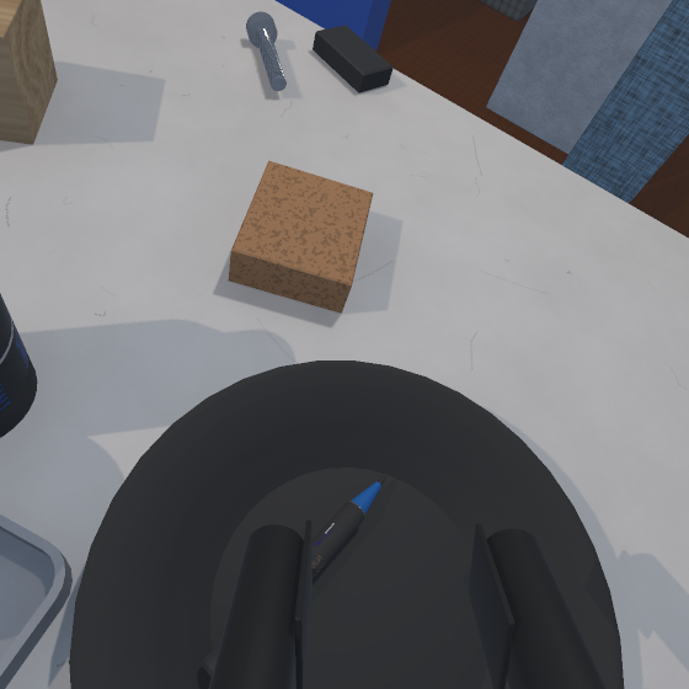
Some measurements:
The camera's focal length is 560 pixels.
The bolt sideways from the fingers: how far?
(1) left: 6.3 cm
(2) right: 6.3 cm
1

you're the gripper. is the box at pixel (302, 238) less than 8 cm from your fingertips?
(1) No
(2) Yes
1

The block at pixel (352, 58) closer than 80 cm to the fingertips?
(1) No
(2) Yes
2

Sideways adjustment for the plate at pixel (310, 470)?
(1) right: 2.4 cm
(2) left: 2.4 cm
2

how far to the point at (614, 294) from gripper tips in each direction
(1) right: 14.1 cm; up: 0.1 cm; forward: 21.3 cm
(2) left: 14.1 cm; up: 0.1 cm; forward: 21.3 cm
1

